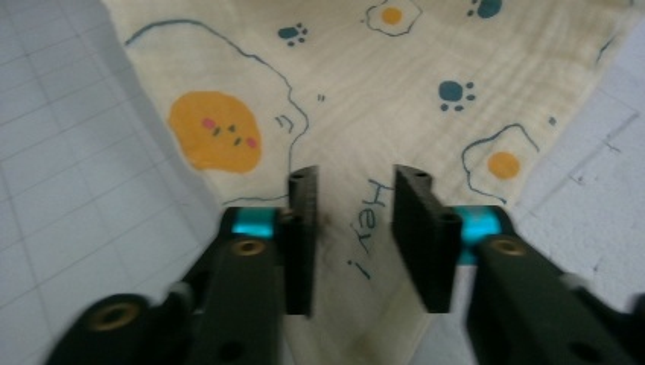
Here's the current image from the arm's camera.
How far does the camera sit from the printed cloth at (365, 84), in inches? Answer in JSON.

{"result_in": 5.6}

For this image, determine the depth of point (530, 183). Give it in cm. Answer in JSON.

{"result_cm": 11.8}

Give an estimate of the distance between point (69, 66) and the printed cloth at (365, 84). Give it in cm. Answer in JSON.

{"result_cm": 13.7}

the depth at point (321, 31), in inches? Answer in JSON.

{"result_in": 6.1}

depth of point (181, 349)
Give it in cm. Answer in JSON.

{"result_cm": 5.3}

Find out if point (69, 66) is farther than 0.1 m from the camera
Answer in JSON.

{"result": true}

